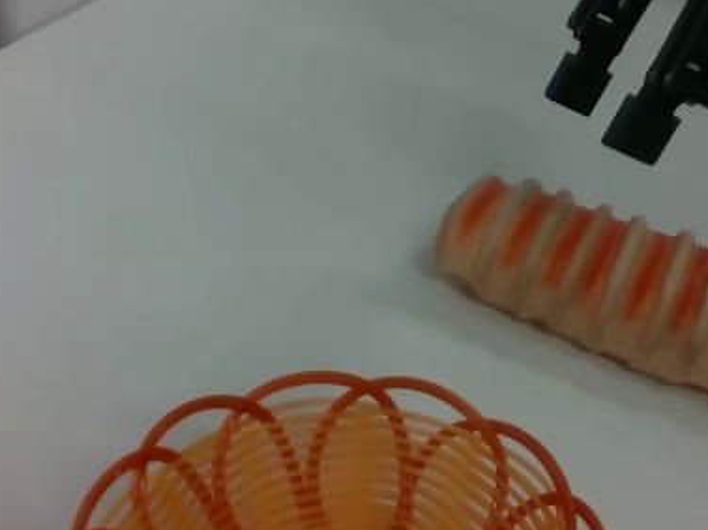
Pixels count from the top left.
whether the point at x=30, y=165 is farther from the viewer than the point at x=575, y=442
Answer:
yes
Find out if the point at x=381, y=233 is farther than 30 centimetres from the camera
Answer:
yes
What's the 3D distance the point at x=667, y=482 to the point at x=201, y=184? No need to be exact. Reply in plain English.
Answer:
About 21 centimetres apart.
